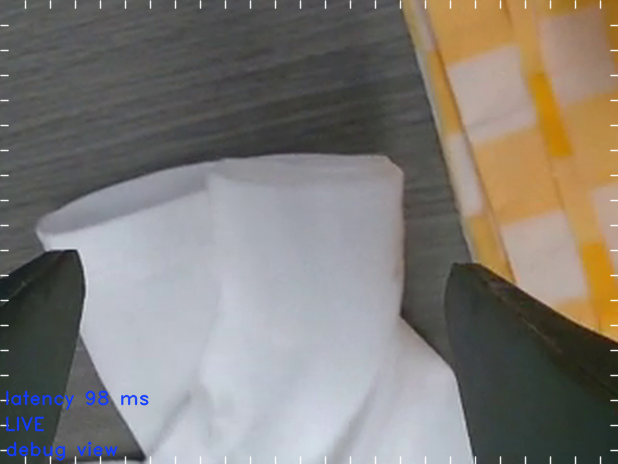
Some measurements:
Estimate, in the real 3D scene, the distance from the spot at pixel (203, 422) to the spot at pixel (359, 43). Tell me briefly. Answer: 12.9 centimeters or so.
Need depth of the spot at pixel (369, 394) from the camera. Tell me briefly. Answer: Roughly 22.2 centimeters.
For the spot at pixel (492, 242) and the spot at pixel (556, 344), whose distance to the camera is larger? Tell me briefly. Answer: The spot at pixel (492, 242) sits farther back.
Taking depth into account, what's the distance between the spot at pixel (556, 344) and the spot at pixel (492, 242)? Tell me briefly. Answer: That's roughly 13.2 centimeters.
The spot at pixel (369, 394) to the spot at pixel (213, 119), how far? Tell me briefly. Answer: approx 9.7 centimeters
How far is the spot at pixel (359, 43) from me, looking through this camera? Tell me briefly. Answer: That's 23.2 centimeters.
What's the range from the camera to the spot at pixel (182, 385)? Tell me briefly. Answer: 24.8 centimeters or so.
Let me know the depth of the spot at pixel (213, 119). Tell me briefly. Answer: The spot at pixel (213, 119) sits about 24.1 centimeters away.
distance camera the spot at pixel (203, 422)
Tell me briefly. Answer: Depth: 24.7 centimeters.
